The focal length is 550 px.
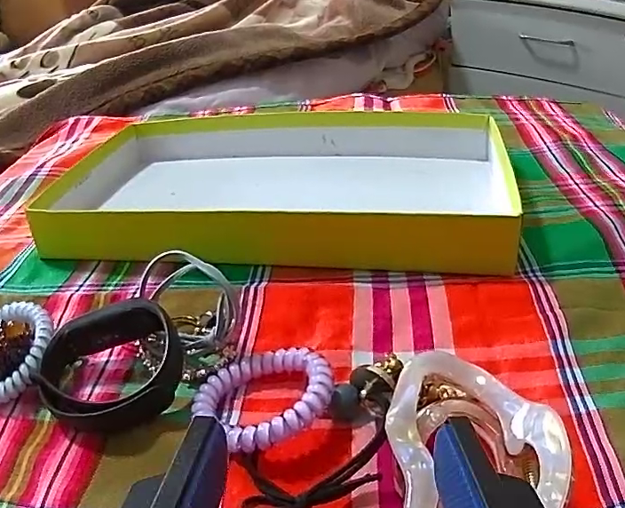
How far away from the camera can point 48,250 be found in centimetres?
30.5

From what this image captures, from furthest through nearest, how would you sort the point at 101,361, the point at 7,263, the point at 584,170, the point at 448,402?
the point at 584,170
the point at 7,263
the point at 101,361
the point at 448,402

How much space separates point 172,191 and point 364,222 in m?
0.167

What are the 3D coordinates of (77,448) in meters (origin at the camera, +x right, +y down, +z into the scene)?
(-0.090, 0.073, 0.186)

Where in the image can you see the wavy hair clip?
(423, 480)

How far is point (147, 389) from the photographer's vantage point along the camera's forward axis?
186 millimetres

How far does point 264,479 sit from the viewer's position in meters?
0.164

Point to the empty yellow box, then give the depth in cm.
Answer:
[277, 235], 26.8 cm

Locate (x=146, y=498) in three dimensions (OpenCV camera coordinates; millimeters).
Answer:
(-29, 42, 86)

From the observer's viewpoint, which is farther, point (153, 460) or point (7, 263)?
point (7, 263)

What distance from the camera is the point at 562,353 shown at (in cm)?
20.8

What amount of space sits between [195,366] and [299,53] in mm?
641

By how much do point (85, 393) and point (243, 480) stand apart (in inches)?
3.44

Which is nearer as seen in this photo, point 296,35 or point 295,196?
point 295,196

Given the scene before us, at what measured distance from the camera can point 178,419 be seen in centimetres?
19.3

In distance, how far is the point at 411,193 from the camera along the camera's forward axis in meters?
0.335

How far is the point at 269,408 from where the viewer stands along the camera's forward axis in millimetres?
199

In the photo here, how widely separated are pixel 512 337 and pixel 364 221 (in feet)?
0.283

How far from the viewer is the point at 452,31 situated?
0.967 meters
